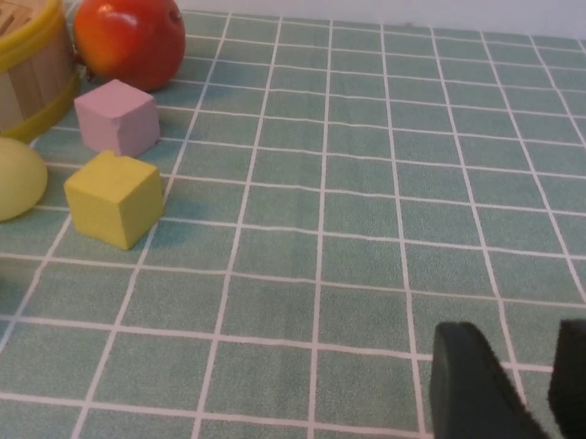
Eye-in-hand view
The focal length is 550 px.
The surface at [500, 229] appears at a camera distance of 331mm.
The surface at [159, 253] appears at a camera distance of 300mm.
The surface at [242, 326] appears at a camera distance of 268mm.
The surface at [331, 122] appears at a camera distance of 406mm.
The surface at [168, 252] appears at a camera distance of 301mm.
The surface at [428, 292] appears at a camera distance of 291mm.
